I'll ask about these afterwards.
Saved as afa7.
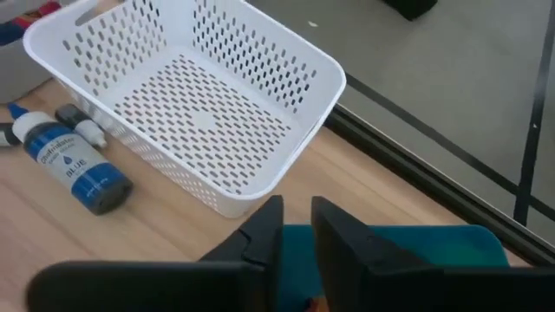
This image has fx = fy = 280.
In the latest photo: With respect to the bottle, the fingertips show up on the right side of the frame.
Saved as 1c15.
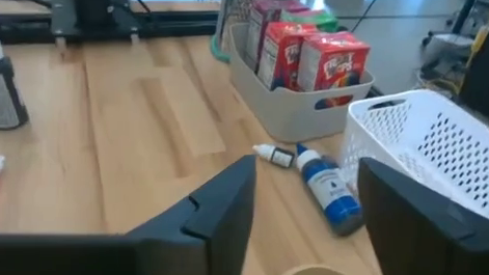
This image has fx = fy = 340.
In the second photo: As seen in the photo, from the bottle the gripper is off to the left.
